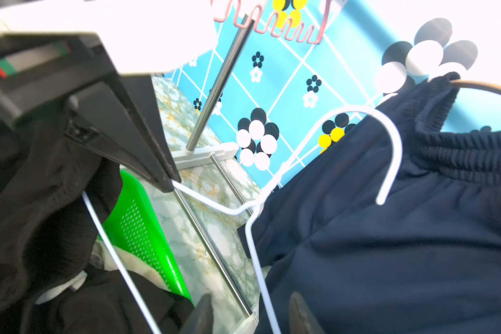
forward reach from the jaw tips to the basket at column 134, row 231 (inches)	8.3
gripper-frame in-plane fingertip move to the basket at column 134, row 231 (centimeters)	18.4 to the left, then 12.9 down
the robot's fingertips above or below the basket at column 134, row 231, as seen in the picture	below
